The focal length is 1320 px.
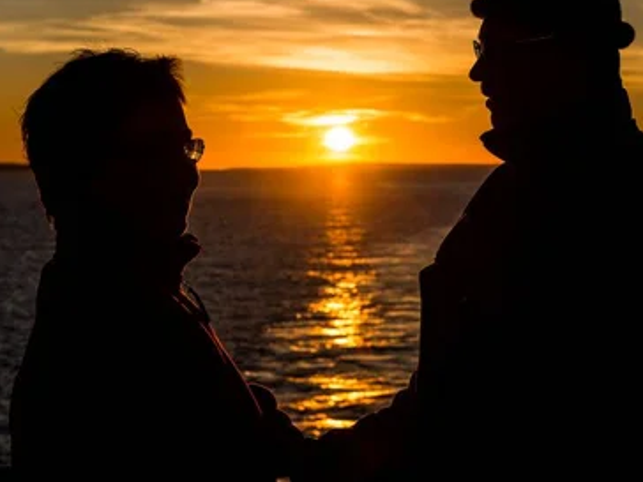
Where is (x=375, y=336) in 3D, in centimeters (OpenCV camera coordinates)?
(193, 341, 4737)

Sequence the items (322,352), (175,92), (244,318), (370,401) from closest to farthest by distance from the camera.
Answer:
(175,92)
(370,401)
(322,352)
(244,318)

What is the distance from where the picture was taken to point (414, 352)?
42434mm

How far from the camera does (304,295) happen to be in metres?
64.7

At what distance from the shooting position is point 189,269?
79.1 meters

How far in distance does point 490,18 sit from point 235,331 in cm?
4573

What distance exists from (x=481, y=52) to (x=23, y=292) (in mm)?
66552

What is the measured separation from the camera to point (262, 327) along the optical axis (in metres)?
49.8

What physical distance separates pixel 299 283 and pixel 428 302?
2766 inches

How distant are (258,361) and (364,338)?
7.01 metres

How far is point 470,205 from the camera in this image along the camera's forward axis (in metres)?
2.54

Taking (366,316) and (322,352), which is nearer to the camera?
(322,352)

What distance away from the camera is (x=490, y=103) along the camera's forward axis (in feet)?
8.16

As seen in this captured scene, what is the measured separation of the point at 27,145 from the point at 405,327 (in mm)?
48064

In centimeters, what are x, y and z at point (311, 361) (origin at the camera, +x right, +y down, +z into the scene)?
(-30, 368, 4061)

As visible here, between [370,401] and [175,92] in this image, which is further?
[370,401]

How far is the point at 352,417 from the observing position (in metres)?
30.2

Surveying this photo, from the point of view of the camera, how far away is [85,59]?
2.50 meters

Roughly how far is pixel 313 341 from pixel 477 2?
43.4m

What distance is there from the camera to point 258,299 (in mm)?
61551

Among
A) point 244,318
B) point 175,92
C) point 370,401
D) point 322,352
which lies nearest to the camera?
point 175,92

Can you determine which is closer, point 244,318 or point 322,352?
point 322,352

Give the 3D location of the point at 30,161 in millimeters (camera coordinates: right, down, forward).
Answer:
(-551, -151, 2528)
